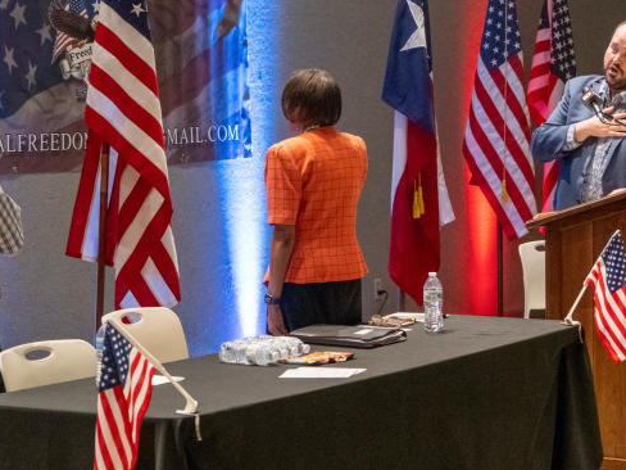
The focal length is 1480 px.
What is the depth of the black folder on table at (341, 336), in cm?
464.1
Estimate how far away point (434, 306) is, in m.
4.840
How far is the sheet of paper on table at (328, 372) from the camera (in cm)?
409.4
